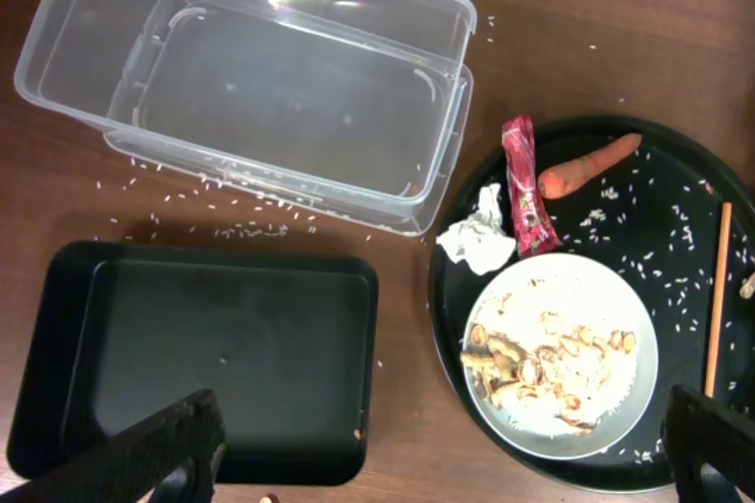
Do I correct left or right to get aligned with the red crinkled wrapper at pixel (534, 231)? Tell me briefly. -> Easy: right.
Euclidean distance, fingertips → the shallow black tray at pixel (168, 322)? Tell me briefly. -> Around 39.9 cm to the shallow black tray at pixel (168, 322).
How far ahead of your fingertips is the red crinkled wrapper, counting only the way the gripper faces? Tell me briefly. -> Estimated 33.0 cm.
